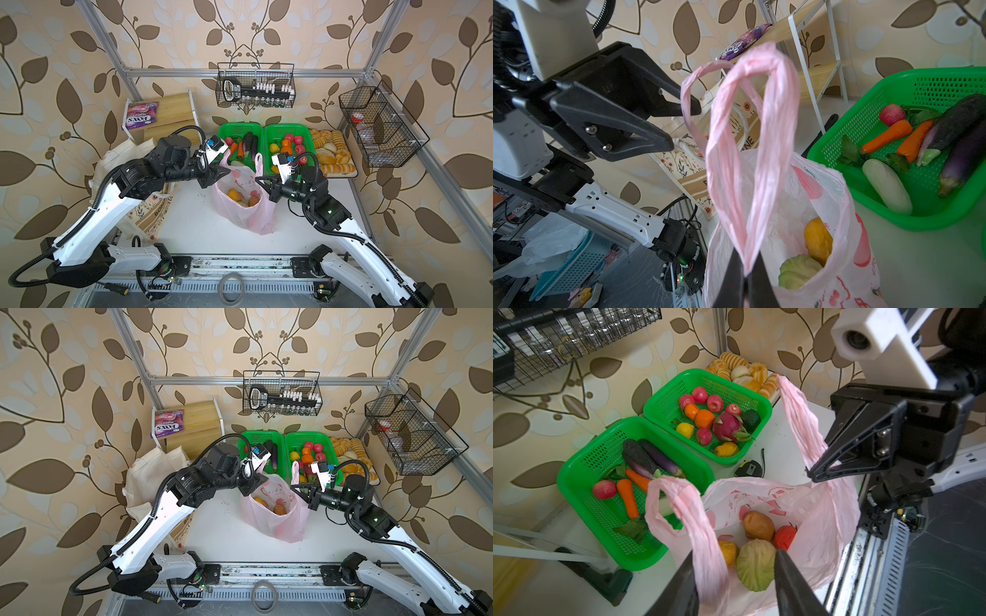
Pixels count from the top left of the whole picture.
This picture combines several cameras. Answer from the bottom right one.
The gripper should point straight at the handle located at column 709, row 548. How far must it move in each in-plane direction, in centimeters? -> left: 1.3, up: 1.8
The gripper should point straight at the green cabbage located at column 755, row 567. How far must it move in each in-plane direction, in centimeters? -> right: 3.7, down: 24.8
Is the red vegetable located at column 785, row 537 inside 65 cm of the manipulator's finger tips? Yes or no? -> yes
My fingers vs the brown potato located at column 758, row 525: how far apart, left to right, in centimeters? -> right: 4.8
